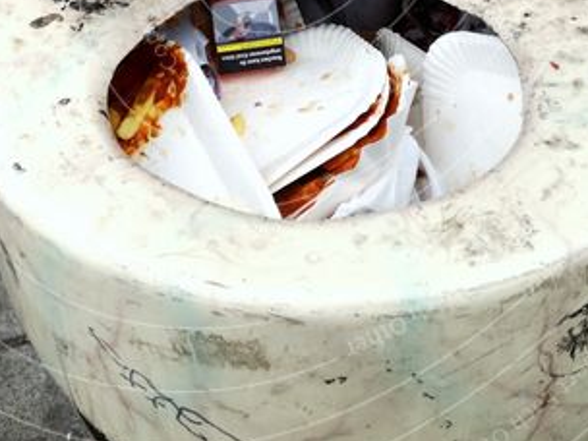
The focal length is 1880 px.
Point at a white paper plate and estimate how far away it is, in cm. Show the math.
Position in the image: (204, 149)
Endpoints: (169, 45), (260, 215)
Apparent size = √((260 - 169)² + (215 - 45)²) = 193 px
True size ≈ 11.4 cm
Depth = focal length · true size / apparent size = 1880 · 11.4 / 193 = 111.0 cm
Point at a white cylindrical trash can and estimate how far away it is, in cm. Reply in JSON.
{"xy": [428, 279], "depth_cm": 95.3}
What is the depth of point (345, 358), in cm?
95.7
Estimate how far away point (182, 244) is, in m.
0.982
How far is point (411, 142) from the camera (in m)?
1.149
